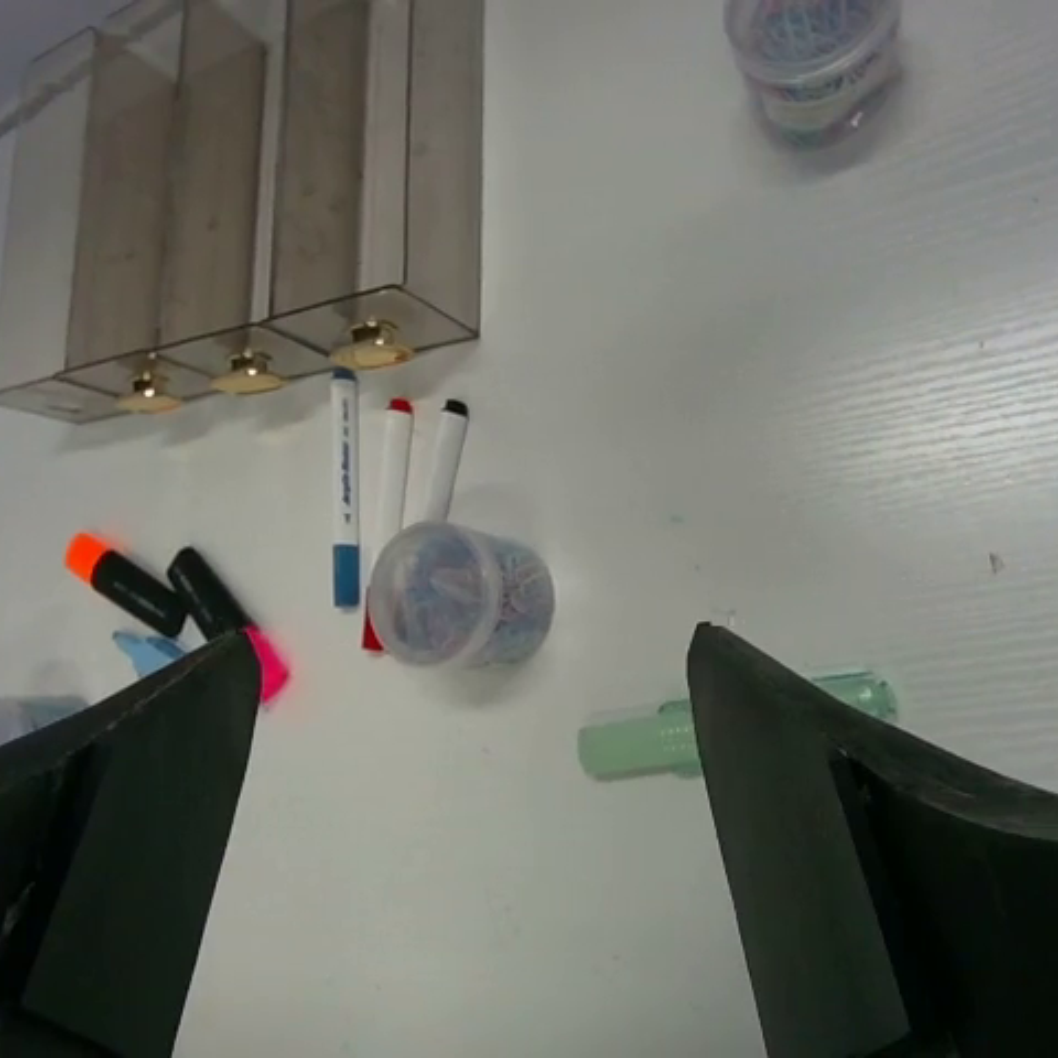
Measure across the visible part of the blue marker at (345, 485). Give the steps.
True span ≈ 12.2 cm
Endpoints: (344, 369), (347, 607)
Span in the image = √((347 − 344)² + (607 − 369)²) = 238 px
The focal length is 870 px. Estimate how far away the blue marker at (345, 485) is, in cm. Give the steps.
Distance = focal length × true span ÷ span in the image = 870 × 12.2 ÷ 238 = 44.6 cm
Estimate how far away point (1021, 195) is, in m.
0.301
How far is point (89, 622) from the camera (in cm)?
53.3
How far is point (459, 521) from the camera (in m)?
0.402
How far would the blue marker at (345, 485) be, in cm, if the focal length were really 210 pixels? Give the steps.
Distance = focal length × true span ÷ span in the image = 210 × 12.2 ÷ 238 = 10.8 cm
